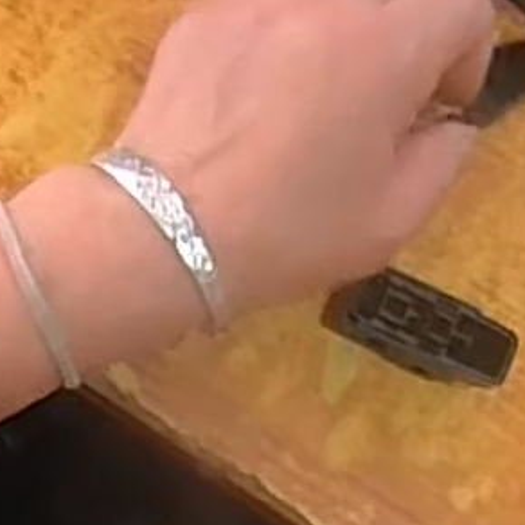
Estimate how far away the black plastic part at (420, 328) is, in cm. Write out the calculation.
Opposite edges: (332, 293), (505, 379)
Physical size ≈ 5.9 cm
Size in pixels = √((505 - 332)² + (379 - 293)²) = 193 px
Focal length ≈ 1160 px
Depth = focal length × physical size / size in pixels = 1160 × 5.9 / 193 = 35.5 cm
